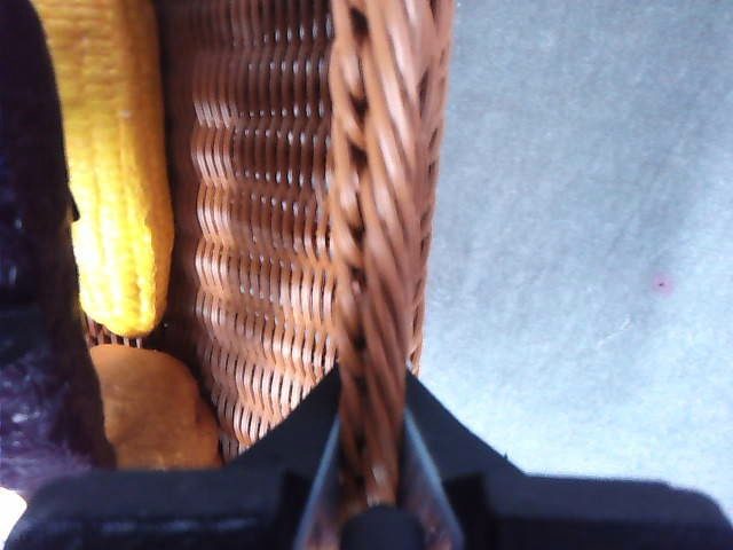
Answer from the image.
I'm wondering how far the corn located at x=116, y=172 is from the point at x=674, y=28. (in cm) Format: JSON
Answer: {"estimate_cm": 26.6}
Please tell me the depth of the point at x=234, y=101 as seen from the camera. (in cm) Format: JSON
Answer: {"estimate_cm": 19.2}
What's the distance between the point at x=408, y=382 and the point at x=234, y=101 (cm)? Format: JSON
Answer: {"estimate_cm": 13.2}
Please tell me the depth of the point at x=674, y=28 as seen from the camera. (in cm) Format: JSON
Answer: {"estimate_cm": 25.7}
